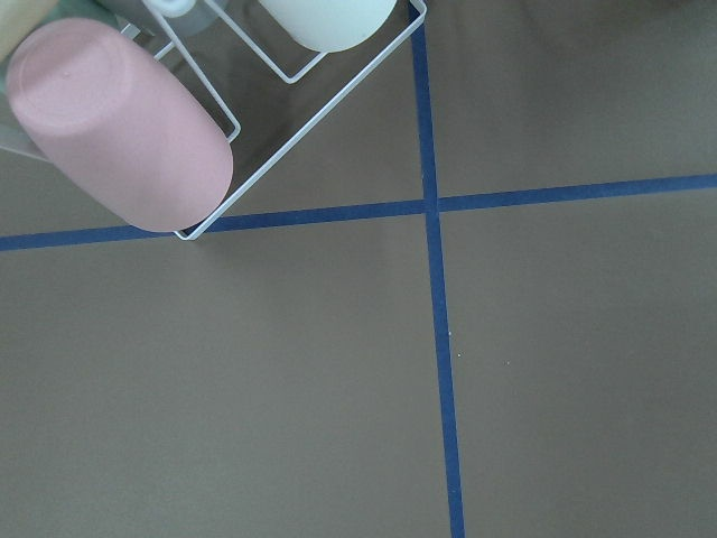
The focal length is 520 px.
### camera to pixel (711, 127) distance pls
[A] 195.4 cm
[B] 111.4 cm
[C] 63.5 cm
[D] 36.2 cm
D

### How long would a straight line from pixel (20, 297) to pixel (168, 50) be?
[A] 7.8 cm
[B] 4.8 cm
[C] 20.8 cm
[D] 12.8 cm
C

### If I'm looking through this camera, how far away is pixel (150, 257)?
[A] 12.4 cm
[B] 21.6 cm
[C] 7.1 cm
[D] 37.5 cm
D

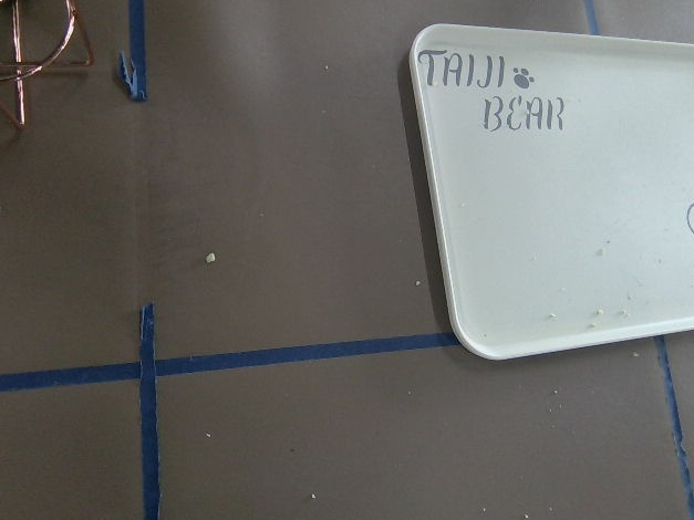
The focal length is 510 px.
### camera to pixel (258, 114) distance pls
[A] 36.6 cm
[B] 8.2 cm
[C] 22.2 cm
[D] 13.5 cm
A

### How long would a straight line from pixel (497, 229) to pixel (11, 44) be?
[A] 16.8 cm
[B] 35.9 cm
B

### If I'm looking through this camera, how far away is pixel (84, 341)?
[A] 30.7 cm
[B] 18.8 cm
A

